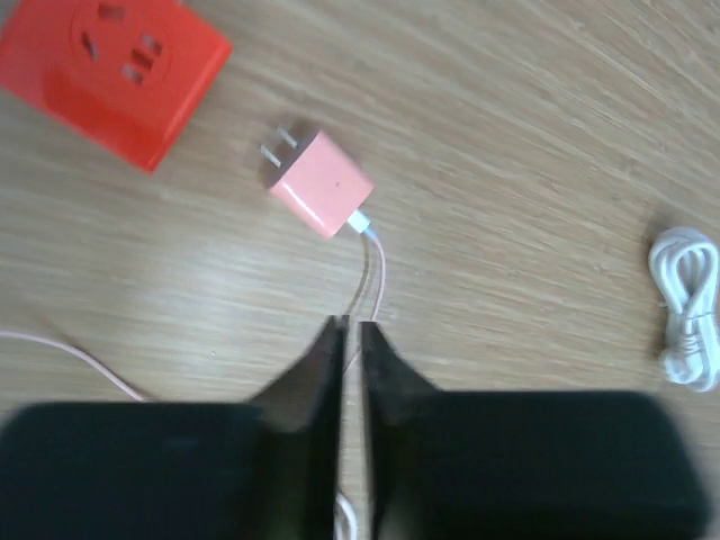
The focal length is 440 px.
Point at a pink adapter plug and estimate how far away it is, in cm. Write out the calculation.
Position in the image: (316, 180)
Opposite edges: (292, 210), (347, 155)
Size in the image = √((347 − 292)² + (210 − 155)²) = 78 px
Physical size ≈ 4.0 cm
Distance = focal length × physical size ÷ size in the image = 440 × 4.0 ÷ 78 = 22.6 cm
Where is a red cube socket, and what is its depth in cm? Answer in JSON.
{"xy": [124, 70], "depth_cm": 15.3}
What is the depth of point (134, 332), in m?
0.243
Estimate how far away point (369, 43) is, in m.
0.237
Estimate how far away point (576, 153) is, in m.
0.314
